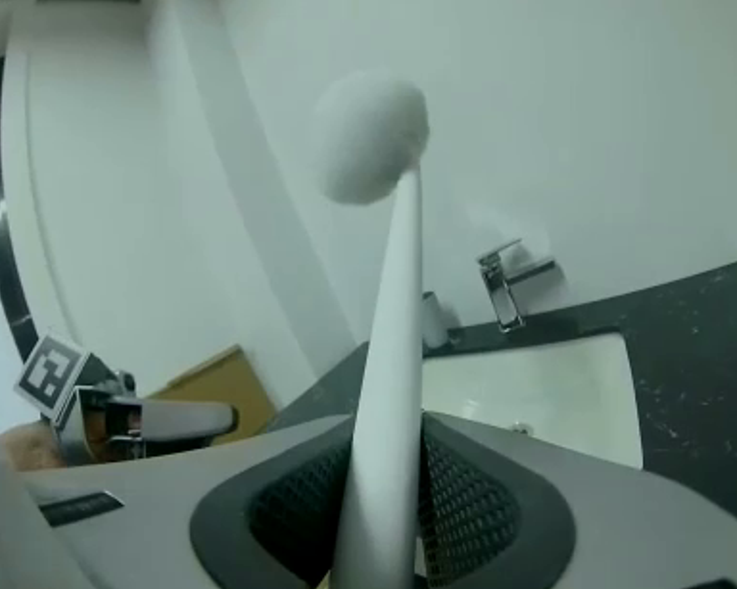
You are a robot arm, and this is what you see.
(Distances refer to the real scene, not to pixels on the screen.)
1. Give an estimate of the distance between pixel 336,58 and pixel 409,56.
around 232 mm
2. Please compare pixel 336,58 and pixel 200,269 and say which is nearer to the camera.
pixel 336,58
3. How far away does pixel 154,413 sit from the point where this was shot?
around 194 mm
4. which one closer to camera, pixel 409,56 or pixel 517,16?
pixel 517,16
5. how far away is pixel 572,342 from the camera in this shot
around 484 mm
